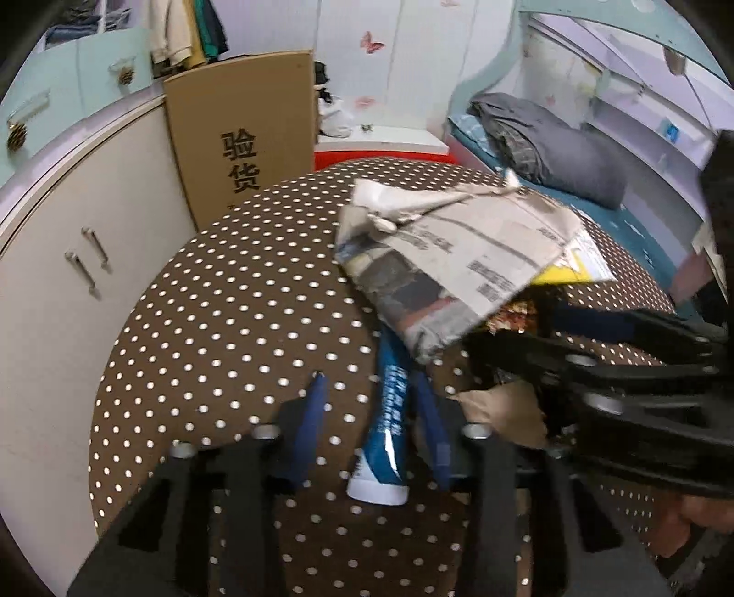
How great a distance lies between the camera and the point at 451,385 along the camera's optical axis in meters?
0.132

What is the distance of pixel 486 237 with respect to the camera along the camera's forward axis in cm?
13.0

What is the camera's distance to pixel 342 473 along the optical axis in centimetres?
10.3

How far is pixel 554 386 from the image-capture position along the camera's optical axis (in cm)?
7.6

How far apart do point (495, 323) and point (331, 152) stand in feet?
3.950

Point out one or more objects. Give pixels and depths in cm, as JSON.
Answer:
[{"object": "blue tube", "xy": [388, 423], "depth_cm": 10.8}]

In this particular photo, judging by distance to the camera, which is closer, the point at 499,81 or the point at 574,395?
the point at 574,395

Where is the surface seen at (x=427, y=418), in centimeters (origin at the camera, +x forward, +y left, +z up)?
(8.5, -1.9, -3.6)

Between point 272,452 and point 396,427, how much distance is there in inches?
2.20

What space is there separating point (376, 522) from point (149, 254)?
789mm

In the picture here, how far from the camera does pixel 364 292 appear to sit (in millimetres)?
152

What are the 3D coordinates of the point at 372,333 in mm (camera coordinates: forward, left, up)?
(147, -2, -14)

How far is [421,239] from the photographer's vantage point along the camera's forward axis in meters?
0.149

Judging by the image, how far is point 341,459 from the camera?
0.107 meters

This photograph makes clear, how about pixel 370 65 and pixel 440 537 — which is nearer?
pixel 440 537

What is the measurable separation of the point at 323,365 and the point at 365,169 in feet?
0.706

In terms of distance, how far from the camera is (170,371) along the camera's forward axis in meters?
0.119

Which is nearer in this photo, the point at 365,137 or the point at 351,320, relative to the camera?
the point at 351,320
